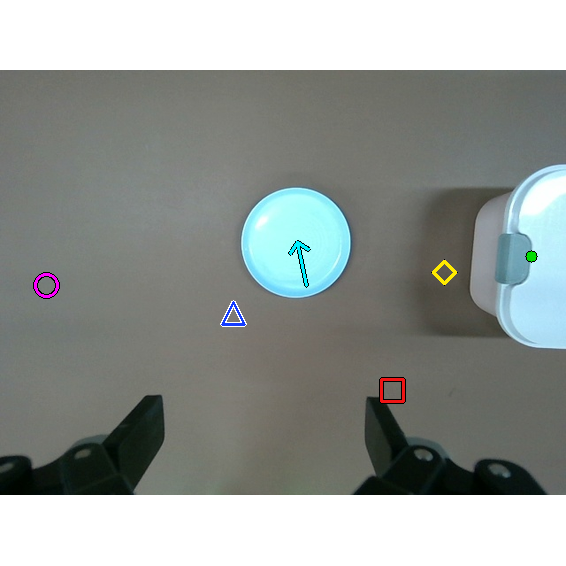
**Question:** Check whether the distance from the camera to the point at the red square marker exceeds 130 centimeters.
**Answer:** No

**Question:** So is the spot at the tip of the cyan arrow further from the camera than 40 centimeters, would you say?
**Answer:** Yes

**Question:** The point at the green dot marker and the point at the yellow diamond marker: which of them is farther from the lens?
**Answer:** The point at the yellow diamond marker

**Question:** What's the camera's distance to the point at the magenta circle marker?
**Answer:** 63.2 centimeters

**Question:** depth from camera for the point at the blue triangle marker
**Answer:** 62.5 centimeters

